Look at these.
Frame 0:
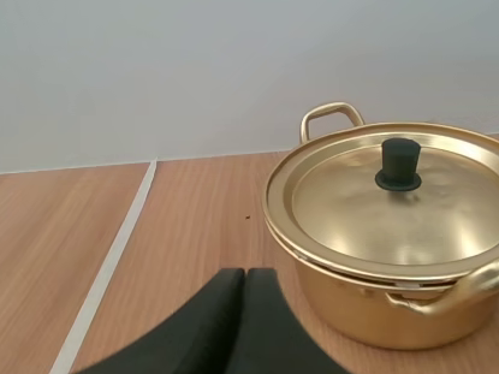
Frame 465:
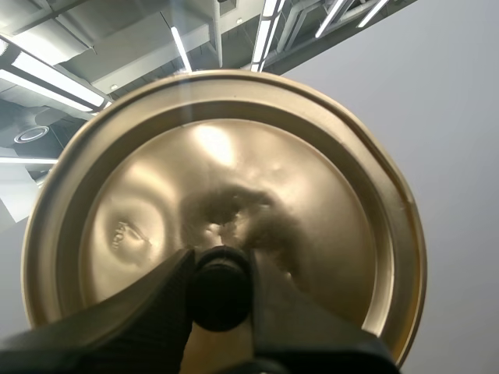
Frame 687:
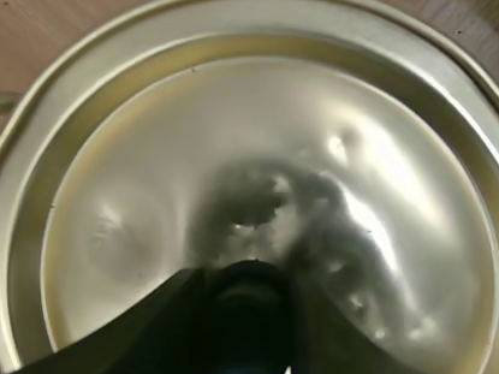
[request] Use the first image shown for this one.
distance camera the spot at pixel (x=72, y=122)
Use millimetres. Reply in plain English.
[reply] The camera is separated from the spot at pixel (x=72, y=122) by 494 millimeters.
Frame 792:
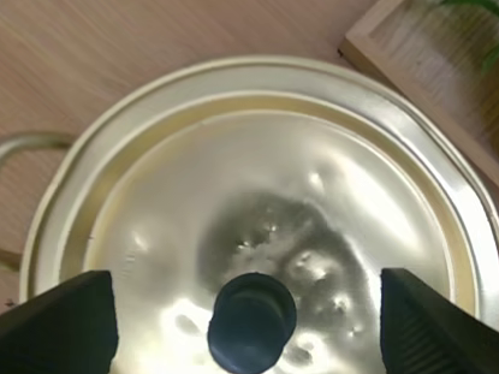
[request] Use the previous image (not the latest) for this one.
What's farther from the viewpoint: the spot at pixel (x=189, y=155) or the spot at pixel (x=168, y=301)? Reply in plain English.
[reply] Seen from the camera, of the spot at pixel (x=189, y=155) and the spot at pixel (x=168, y=301) the further one is the spot at pixel (x=189, y=155).
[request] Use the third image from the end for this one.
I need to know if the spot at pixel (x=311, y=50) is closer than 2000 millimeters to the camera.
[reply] No.
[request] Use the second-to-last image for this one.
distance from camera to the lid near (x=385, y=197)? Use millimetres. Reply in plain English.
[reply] Seen from the camera, the lid near (x=385, y=197) lies at a depth of 131 millimeters.
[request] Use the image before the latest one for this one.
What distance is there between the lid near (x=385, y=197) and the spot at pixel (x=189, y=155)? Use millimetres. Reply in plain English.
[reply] The 3D distance between the lid near (x=385, y=197) and the spot at pixel (x=189, y=155) comes to 57 millimeters.
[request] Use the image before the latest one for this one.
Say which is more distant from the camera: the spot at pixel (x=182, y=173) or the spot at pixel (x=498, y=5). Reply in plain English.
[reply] Of the pair the spot at pixel (x=182, y=173) and the spot at pixel (x=498, y=5), the one farther out is the spot at pixel (x=498, y=5).
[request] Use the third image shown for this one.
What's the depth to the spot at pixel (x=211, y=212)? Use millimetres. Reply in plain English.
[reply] From the lens, the spot at pixel (x=211, y=212) is about 139 millimeters away.
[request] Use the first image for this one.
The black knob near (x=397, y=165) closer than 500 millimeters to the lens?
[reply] Yes.
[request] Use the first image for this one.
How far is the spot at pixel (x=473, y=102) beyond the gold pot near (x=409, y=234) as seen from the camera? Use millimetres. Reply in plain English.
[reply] Taking the gold pot near (x=409, y=234) as the reference, the spot at pixel (x=473, y=102) is farther away by 216 millimeters.
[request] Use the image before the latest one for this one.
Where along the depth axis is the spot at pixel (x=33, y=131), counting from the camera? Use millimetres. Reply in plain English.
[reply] The camera is separated from the spot at pixel (x=33, y=131) by 136 millimeters.
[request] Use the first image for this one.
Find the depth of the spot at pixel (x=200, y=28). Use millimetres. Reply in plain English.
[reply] Measured from the camera, the spot at pixel (x=200, y=28) is 433 millimeters away.
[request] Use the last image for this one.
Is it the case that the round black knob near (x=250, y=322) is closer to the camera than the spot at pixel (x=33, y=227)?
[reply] Yes.
